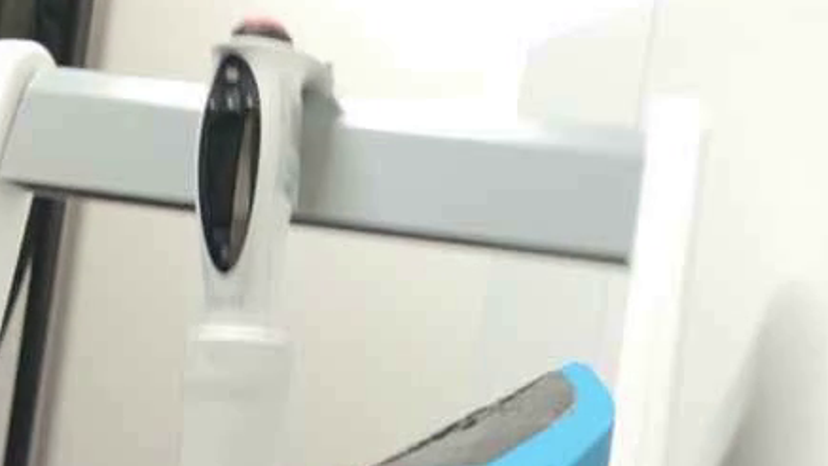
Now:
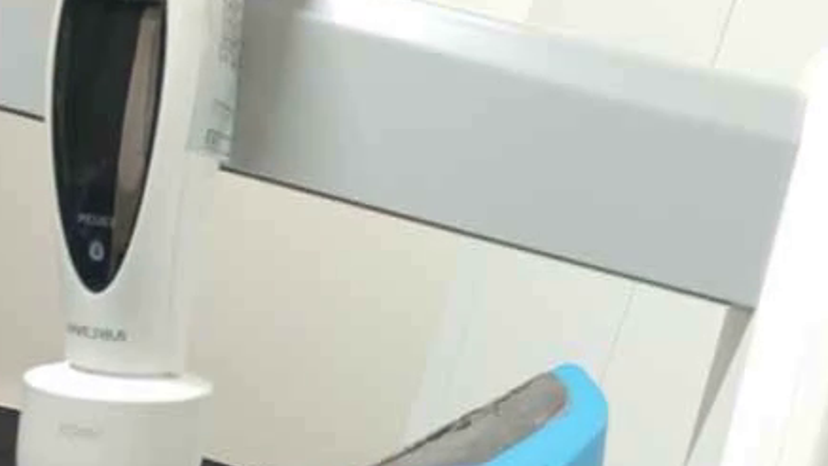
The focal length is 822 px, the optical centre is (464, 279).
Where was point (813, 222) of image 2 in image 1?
[659, 205]
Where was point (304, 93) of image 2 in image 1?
[340, 167]
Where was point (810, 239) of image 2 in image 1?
[658, 215]
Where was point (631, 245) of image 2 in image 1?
[550, 233]
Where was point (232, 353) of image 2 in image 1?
out of view
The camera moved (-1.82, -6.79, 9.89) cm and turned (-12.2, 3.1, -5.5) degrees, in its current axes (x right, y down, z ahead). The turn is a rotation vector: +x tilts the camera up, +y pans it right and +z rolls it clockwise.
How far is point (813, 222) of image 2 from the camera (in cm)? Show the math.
In image 1: (659, 205)
Lens distortion: small
Corrected for the turn = (659, 205) rotated by (12.2, -3.1, 5.5) degrees = (634, 42)
Parallax in y = 42 - 222 = -180 px
Pixels from centre = 42 - 279 = -237 px
Depth = (focal length * move down - pixels from centre * move ahead) / parallax = (822 * (-6.79) - (-237) * 9.89) / (-180) = (-5581.38 - (-2343.93)) / (-180) = -3237.45 / (-180) = 18.0 cm
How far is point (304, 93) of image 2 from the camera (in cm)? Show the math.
In image 1: (340, 167)
Lens distortion: small
Corrected for the turn = (340, 167) rotated by (12.2, -3.1, 5.5) degrees = (307, -36)
Parallax in y = -36 - 93 = -129 px
Pixels from centre = -36 - 279 = -315 px
Depth = (focal length * move down - pixels from centre * move ahead) / parallax = (822 * (-6.79) - (-315) * 9.89) / (-129) = (-5581.38 - (-3115.35)) / (-129) = -2466.03 / (-129) = 19.1 cm
